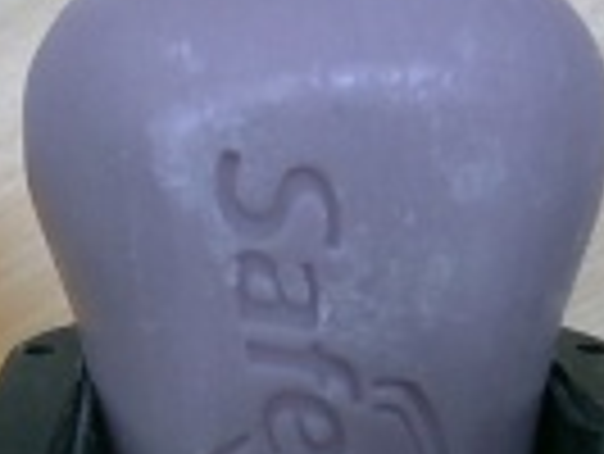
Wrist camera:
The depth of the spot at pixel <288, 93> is 7.1 centimetres.
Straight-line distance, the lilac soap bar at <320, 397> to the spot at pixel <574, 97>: 2.9 centimetres.
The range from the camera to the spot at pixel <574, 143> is 7.6 centimetres.
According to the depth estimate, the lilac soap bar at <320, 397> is 7.4 centimetres from the camera.
